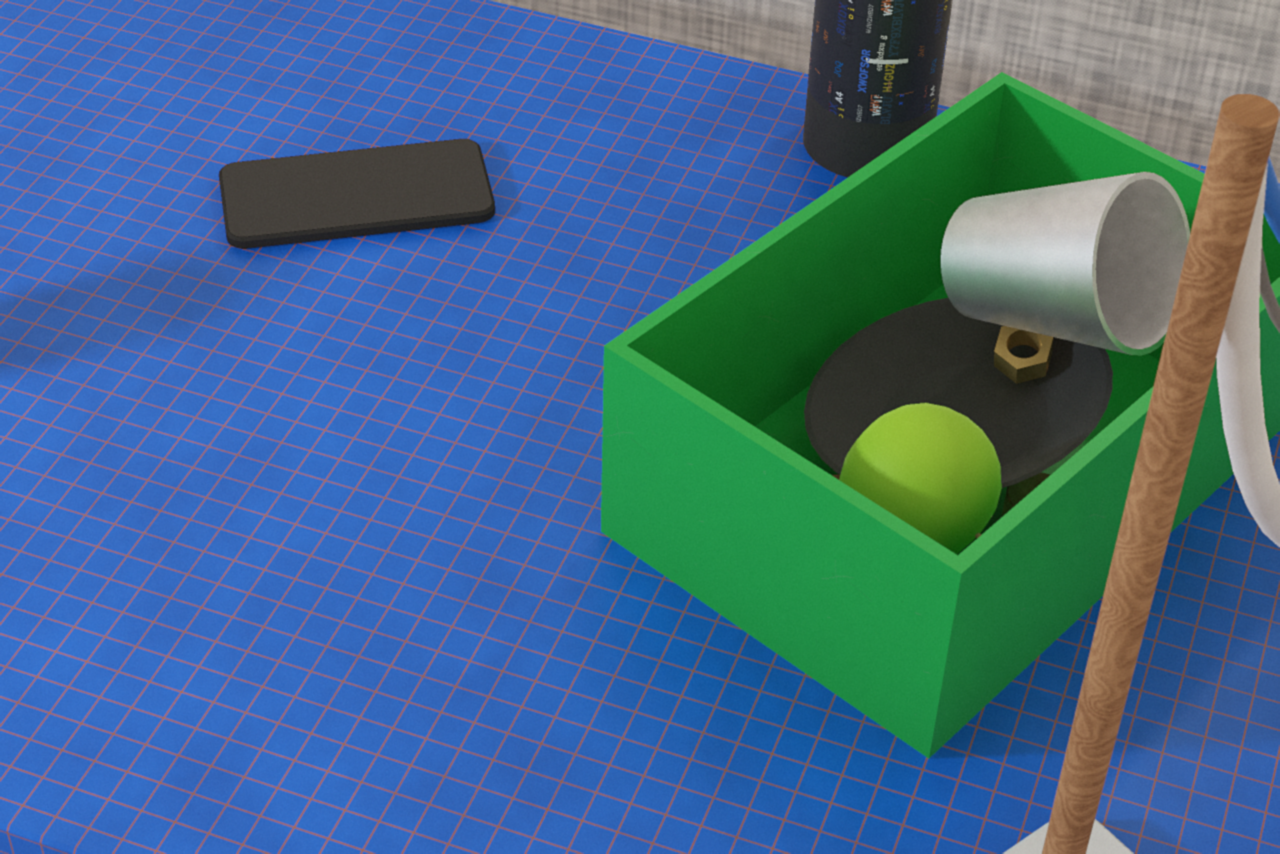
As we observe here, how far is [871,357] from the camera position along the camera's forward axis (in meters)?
1.16

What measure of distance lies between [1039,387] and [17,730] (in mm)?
507

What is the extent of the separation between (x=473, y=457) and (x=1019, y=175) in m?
0.33

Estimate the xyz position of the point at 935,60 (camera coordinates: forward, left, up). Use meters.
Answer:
(1.279, -0.165, 0.204)

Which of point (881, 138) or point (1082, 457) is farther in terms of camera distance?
point (881, 138)

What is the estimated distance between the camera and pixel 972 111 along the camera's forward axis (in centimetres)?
117.3

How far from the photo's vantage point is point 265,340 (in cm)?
120.7

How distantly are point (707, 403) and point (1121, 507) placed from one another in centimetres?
20.0

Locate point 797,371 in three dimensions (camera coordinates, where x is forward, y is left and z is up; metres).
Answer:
(1.169, -0.080, 0.028)

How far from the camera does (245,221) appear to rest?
4.153 ft

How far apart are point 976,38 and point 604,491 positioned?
732 mm

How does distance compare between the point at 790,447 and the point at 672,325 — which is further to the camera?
the point at 790,447

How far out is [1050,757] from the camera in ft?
3.34

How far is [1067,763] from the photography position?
85.5 centimetres

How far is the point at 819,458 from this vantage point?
1.15m

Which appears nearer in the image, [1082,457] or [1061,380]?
[1082,457]

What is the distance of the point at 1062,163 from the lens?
1.19m

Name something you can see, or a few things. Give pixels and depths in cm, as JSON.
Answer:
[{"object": "cup", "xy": [1053, 260], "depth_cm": 105.0}]
